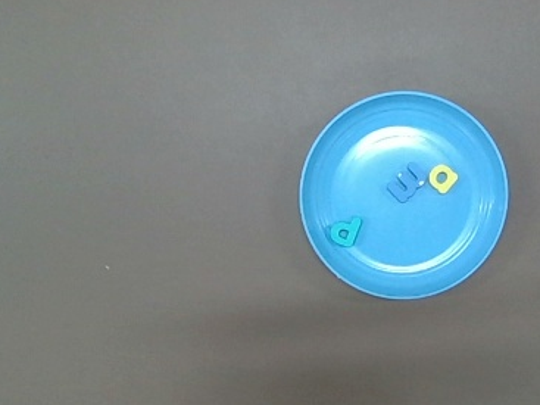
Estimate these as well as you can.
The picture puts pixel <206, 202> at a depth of 23.0 inches.
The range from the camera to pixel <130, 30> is 23.0 inches.
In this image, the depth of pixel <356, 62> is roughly 21.8 inches.
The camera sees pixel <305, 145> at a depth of 22.2 inches.
